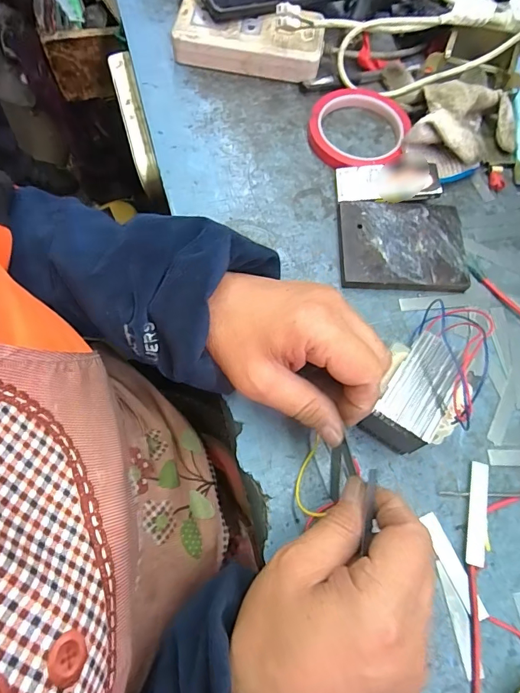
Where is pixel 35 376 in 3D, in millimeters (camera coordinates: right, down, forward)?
(-110, 14, 205)

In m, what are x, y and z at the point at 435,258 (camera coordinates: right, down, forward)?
(0.147, -0.075, 0.351)

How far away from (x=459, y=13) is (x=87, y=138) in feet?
3.724

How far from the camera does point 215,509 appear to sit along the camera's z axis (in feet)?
1.132

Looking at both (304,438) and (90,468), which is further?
(304,438)

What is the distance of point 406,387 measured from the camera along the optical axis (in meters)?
0.269

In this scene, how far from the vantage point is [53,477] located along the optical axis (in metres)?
0.190

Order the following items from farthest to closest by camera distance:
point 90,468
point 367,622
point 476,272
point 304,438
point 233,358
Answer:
1. point 476,272
2. point 304,438
3. point 233,358
4. point 90,468
5. point 367,622

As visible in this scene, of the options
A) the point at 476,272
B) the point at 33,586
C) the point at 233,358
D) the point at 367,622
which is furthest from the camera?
the point at 476,272

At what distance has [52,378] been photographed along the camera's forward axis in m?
0.217

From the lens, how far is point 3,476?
17.1 cm

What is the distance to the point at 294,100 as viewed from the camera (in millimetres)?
420

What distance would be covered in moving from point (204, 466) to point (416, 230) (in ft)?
0.891

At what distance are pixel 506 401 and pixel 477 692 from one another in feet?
0.611

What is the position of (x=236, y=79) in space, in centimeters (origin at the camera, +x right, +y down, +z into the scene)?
(-2.5, -27.8, 42.3)

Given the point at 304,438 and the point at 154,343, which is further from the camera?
the point at 304,438

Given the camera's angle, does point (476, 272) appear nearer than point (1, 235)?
No

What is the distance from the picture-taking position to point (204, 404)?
0.538 meters

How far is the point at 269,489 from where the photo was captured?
0.969 feet

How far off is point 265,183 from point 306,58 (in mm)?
139

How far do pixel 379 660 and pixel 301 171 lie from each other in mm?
362

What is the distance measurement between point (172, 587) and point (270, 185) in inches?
13.07

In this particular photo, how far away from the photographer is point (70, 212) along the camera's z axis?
315 mm
